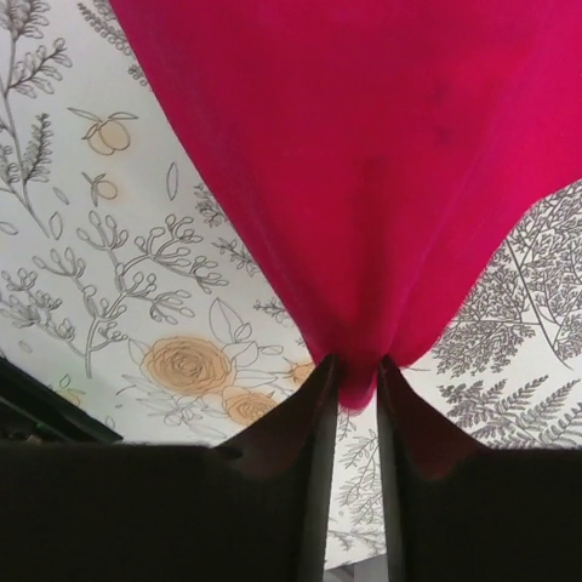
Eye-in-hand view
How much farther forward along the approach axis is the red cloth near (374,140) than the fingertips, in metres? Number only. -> 0.052
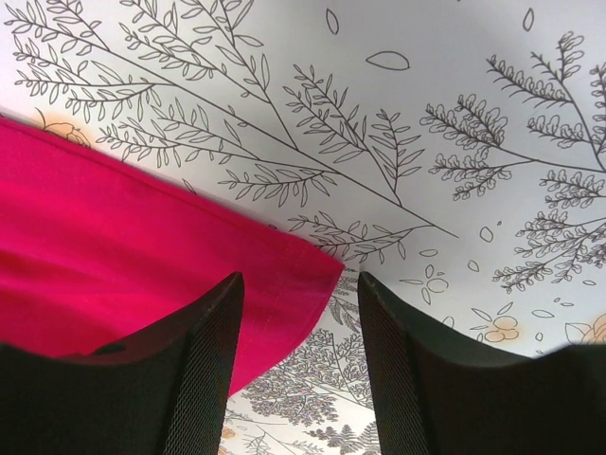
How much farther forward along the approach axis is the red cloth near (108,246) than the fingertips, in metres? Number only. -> 0.013
